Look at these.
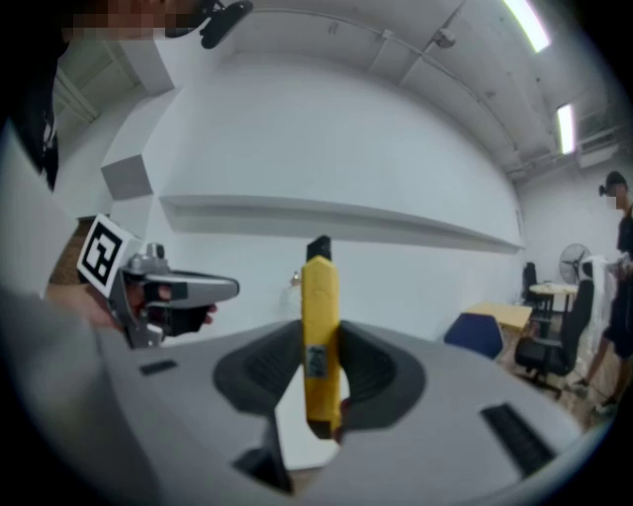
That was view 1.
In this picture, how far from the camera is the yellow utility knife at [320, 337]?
10.4 cm
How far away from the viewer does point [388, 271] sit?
88.5 cm
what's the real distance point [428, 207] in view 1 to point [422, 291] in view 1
59.7 cm
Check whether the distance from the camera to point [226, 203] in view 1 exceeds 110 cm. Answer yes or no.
no
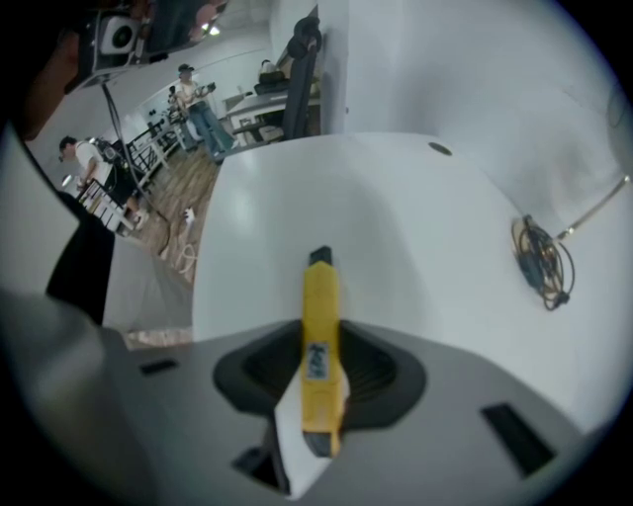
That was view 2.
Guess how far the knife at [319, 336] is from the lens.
9.9 cm
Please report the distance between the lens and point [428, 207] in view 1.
80.1 cm
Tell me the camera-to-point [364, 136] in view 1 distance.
74.4 cm
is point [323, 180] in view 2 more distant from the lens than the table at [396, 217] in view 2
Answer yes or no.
yes
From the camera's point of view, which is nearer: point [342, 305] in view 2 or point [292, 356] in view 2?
point [292, 356] in view 2
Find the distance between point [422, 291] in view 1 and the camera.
94.4 cm
